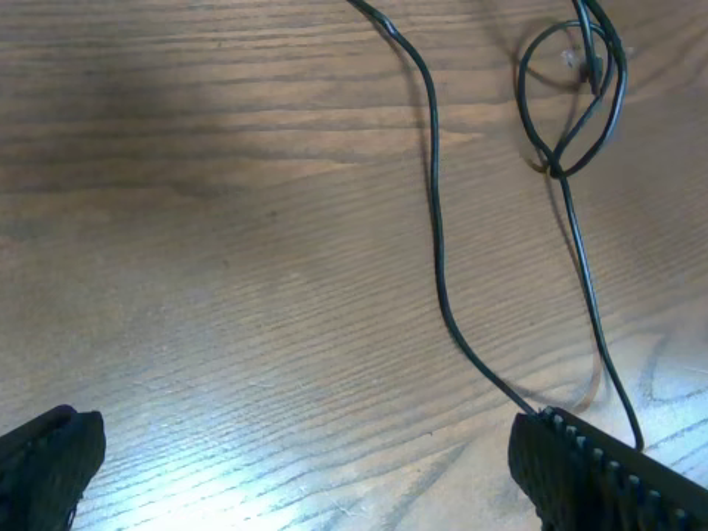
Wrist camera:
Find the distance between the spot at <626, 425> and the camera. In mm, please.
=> Around 355 mm
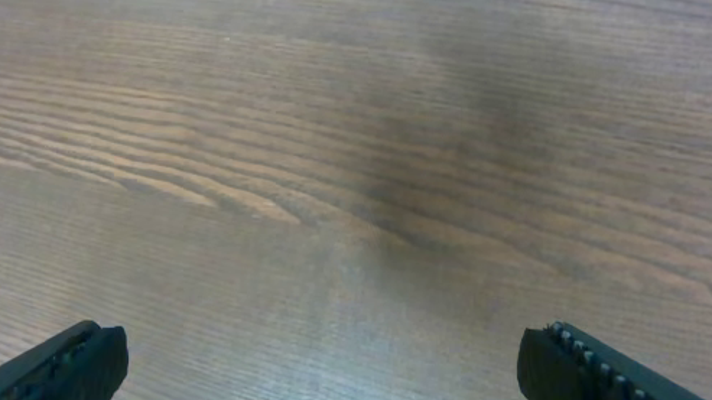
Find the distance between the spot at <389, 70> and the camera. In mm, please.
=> Around 340 mm
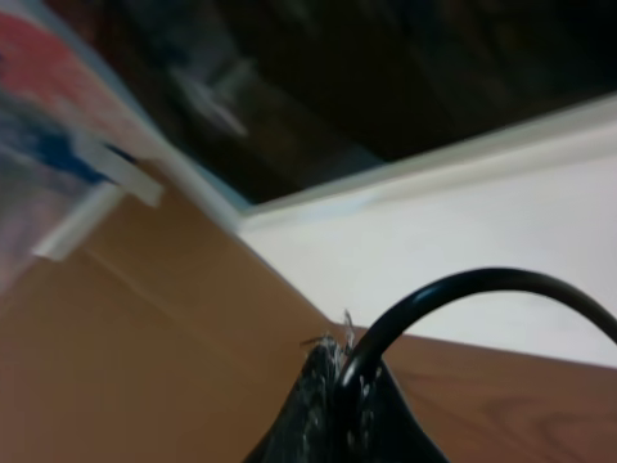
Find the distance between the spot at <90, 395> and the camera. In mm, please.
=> Around 819 mm
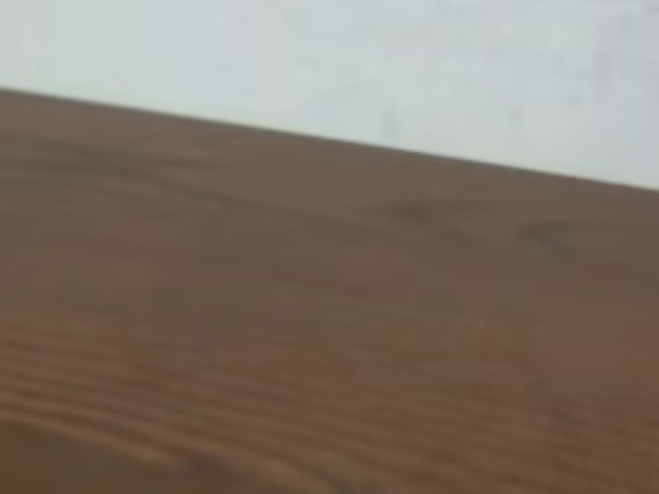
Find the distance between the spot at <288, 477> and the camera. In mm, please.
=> Around 326 mm
